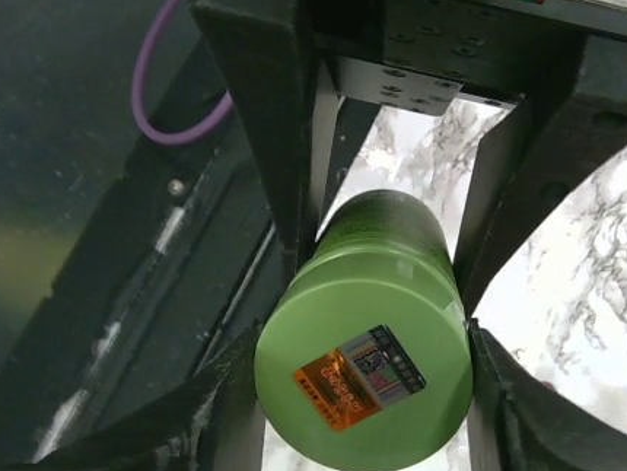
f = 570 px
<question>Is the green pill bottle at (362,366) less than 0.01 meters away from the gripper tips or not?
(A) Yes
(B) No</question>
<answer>B</answer>
